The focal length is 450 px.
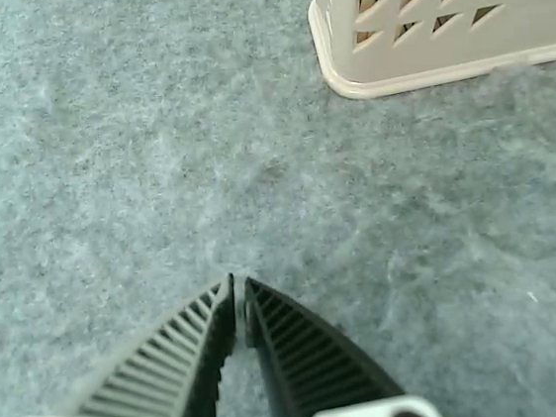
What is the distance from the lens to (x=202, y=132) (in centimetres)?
18.0

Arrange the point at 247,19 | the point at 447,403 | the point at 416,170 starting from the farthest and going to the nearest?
the point at 247,19
the point at 416,170
the point at 447,403

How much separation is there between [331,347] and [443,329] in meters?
0.064

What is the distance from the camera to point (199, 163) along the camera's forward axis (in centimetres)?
17.5

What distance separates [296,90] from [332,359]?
120 millimetres

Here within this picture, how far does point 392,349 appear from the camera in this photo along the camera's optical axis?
0.144 metres

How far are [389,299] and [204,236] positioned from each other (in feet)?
0.223

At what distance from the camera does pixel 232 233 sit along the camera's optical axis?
163 millimetres

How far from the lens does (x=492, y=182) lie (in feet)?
0.527

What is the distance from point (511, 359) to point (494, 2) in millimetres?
115

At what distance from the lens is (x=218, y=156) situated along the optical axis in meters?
0.175

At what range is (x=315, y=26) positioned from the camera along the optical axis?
192 mm

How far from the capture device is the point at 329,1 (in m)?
0.162

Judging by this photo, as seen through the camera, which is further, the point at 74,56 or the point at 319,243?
the point at 74,56

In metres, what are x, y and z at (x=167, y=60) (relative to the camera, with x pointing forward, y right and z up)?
(0.197, -0.049, 0.065)

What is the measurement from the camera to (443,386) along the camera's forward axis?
0.139m

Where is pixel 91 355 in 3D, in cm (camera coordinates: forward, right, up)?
(15.1, -6.3, -4.9)

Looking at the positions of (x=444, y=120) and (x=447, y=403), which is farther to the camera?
(x=444, y=120)

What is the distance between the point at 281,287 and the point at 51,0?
7.19 inches

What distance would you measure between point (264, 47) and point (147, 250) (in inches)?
3.93

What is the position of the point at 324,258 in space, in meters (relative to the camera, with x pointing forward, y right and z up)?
(0.156, 0.016, -0.017)

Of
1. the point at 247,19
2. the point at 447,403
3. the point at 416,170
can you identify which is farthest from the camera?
the point at 247,19
